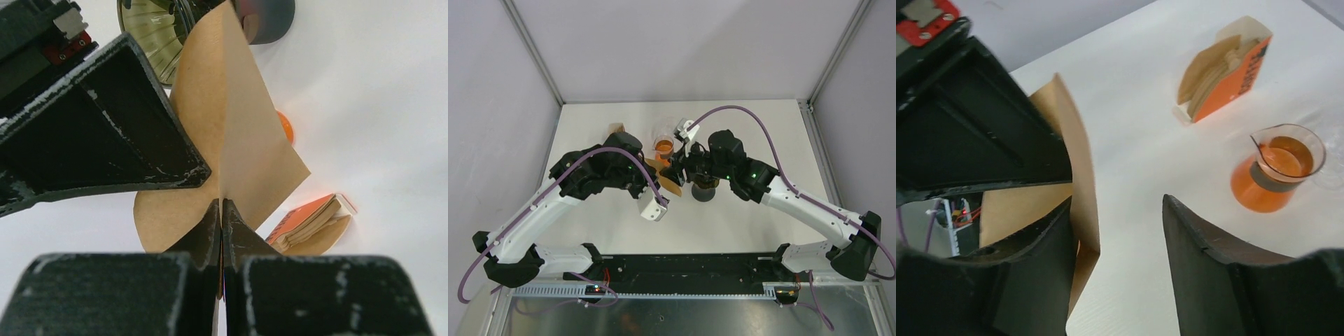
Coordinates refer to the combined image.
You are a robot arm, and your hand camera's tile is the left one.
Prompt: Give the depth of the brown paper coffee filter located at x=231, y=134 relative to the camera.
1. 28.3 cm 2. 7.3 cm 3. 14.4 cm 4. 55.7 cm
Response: 3

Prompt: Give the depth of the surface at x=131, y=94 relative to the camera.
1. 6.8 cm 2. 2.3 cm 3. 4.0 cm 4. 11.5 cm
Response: 4

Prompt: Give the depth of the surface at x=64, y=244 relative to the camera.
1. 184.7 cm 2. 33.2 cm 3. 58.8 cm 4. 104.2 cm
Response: 3

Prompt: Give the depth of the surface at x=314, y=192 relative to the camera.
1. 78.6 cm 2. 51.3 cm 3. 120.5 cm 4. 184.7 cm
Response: 2

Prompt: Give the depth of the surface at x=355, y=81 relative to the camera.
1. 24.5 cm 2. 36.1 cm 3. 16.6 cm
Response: 2

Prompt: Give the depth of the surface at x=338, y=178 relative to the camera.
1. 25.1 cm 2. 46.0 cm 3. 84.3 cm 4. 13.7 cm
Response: 2

